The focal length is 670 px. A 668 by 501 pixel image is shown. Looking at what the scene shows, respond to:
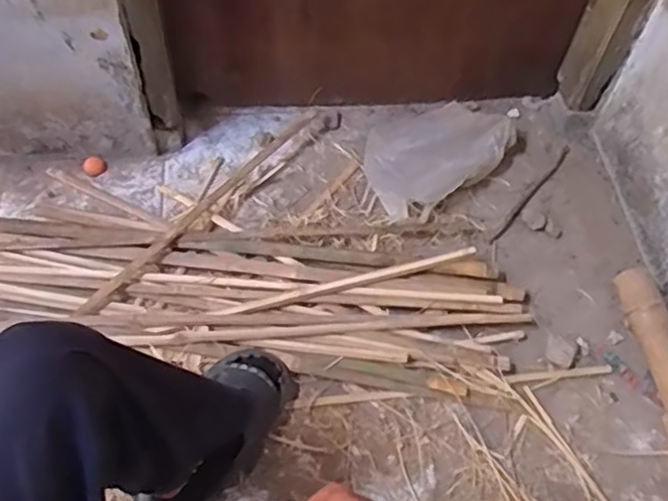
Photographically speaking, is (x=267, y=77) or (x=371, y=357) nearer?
(x=371, y=357)

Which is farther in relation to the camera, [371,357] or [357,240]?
[357,240]

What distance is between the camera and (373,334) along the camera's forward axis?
1.148 meters

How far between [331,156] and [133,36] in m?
0.457

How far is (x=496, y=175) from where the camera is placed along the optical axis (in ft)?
4.604

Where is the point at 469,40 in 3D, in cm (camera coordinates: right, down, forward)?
(28.0, -43.4, 139.3)

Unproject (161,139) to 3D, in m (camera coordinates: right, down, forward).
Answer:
(-0.353, -0.227, 1.377)

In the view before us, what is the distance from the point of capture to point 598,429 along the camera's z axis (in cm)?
109.9

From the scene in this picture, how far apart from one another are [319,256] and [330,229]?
0.065 meters

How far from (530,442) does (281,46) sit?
880mm

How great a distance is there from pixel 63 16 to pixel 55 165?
368 millimetres

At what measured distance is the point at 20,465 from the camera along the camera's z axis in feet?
1.671

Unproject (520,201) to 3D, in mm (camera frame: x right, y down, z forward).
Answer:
(377, -99, 1361)

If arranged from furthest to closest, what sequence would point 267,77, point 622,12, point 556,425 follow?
point 267,77
point 622,12
point 556,425

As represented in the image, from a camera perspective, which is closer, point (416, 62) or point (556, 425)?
point (556, 425)

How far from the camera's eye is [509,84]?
4.910ft

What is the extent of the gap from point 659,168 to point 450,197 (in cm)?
38.5

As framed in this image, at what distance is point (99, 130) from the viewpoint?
1342mm

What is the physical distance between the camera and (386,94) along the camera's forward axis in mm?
1483

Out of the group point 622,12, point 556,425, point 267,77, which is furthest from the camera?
point 267,77

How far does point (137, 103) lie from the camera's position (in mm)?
1295

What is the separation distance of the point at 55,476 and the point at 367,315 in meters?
0.711

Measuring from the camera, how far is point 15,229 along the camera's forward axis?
4.273 feet
